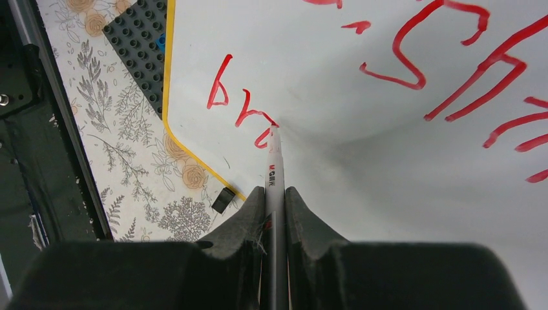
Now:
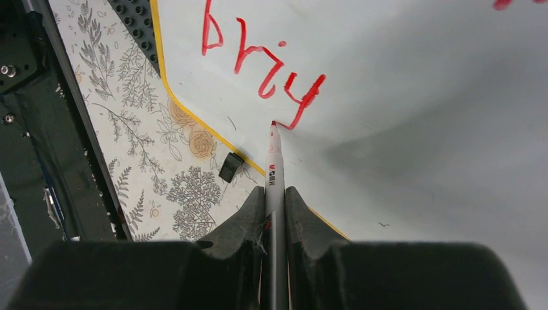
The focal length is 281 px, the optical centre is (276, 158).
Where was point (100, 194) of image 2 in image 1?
[90, 221]
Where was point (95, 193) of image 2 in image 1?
[85, 220]
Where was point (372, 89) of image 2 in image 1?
[347, 154]
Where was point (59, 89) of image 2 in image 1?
[53, 119]
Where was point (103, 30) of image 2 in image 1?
[102, 68]
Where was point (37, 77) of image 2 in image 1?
[30, 106]
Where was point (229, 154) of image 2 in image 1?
[223, 189]
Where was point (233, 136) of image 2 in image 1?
[226, 173]
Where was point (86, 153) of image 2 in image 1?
[78, 181]
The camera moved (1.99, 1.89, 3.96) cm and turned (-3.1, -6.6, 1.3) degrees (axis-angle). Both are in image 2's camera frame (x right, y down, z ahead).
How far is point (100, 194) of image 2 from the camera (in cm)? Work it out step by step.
In image 1: (90, 221)
Lens distortion: small
With the camera's turn undone = (90, 221) rotated by (3.1, 6.6, -1.3) degrees = (136, 205)
Shift in x = 136 - 100 = 36 px
Pixels from centre = 136 - 276 = -140 px
Depth = (focal length * move right - pixels from centre * move ahead) / shift = (281 * 1.99 - (-140) * 3.96) / 36 = (559.19 - (-554.4)) / 36 = 1113.59 / 36 = 30.9 cm
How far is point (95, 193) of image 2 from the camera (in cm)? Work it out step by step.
In image 1: (85, 220)
Lens distortion: small
With the camera's turn undone = (85, 220) rotated by (3.1, 6.6, -1.3) degrees = (132, 204)
Shift in x = 132 - 95 = 37 px
Pixels from centre = 132 - 276 = -144 px
Depth = (focal length * move right - pixels from centre * move ahead) / shift = (281 * 1.99 - (-144) * 3.96) / 37 = (559.19 - (-570.24)) / 37 = 1129.43 / 37 = 30.5 cm
